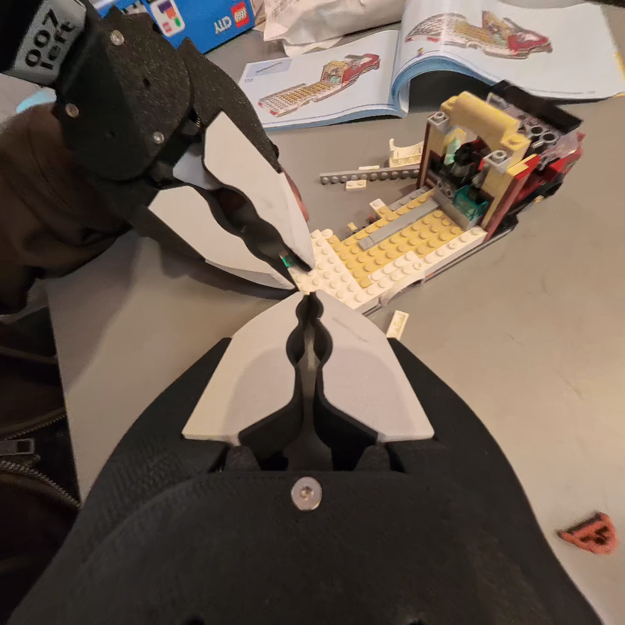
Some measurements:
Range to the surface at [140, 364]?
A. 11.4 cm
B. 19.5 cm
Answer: B.
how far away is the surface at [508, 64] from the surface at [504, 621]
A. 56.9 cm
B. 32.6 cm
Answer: B.
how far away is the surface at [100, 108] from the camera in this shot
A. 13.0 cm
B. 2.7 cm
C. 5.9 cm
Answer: A.
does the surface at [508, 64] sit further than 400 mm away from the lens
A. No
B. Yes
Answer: A.
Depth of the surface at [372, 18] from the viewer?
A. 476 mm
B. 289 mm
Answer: B.
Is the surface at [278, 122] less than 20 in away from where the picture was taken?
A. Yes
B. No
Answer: A.
